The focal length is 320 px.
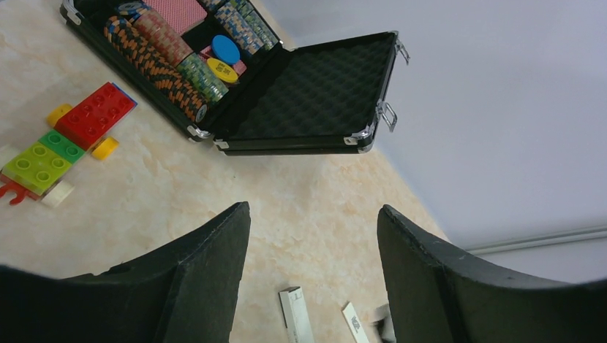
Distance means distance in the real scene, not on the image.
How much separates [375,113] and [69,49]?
35.1 cm

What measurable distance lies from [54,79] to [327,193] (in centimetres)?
44.7

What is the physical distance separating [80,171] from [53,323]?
34.8 centimetres

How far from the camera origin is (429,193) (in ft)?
3.08

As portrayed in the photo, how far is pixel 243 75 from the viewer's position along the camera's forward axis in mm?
517

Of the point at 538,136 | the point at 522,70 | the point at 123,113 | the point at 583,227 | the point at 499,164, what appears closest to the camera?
the point at 123,113

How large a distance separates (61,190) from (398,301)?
1.035 ft

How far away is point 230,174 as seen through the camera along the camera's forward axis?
0.47 metres

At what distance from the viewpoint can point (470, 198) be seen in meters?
0.91

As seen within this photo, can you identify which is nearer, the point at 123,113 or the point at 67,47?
the point at 123,113

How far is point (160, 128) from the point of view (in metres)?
0.41

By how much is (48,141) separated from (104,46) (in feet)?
0.49

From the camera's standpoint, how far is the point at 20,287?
3.8 cm

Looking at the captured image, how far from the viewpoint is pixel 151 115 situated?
1.330 feet

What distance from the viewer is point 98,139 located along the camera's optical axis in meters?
0.29

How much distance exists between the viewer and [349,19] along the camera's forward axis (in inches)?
25.76

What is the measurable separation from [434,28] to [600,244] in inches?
29.97

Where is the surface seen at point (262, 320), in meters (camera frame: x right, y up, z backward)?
(-0.055, -0.203, -0.428)

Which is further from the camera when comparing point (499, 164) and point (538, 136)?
point (499, 164)

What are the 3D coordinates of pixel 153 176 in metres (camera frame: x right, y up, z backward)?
(-0.180, -0.007, -0.383)

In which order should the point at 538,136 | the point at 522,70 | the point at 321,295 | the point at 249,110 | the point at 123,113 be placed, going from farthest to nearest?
the point at 538,136 > the point at 522,70 > the point at 321,295 > the point at 249,110 > the point at 123,113

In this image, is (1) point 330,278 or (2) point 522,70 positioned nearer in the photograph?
(1) point 330,278

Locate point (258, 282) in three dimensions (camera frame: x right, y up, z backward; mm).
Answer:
(-63, -155, -443)
